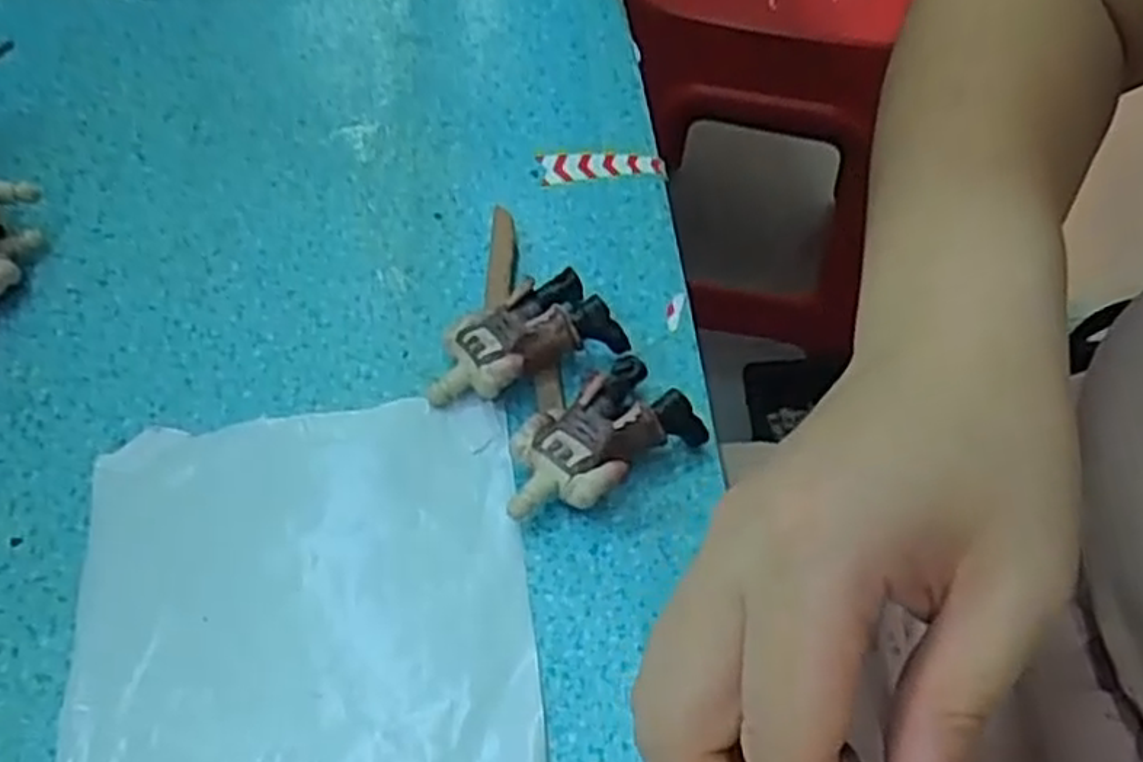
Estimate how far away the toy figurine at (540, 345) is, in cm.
29.7
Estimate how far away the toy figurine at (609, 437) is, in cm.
28.2
